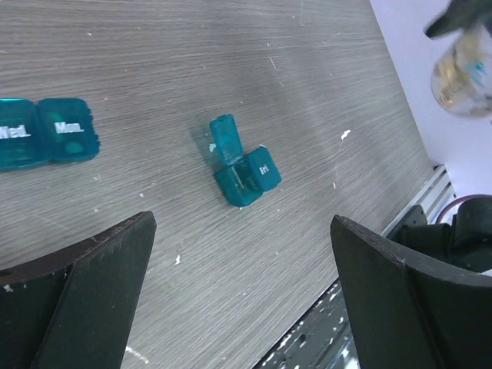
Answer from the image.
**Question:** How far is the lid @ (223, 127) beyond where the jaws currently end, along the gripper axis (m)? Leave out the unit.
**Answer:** 0.118

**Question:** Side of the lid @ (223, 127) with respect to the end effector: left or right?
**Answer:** left

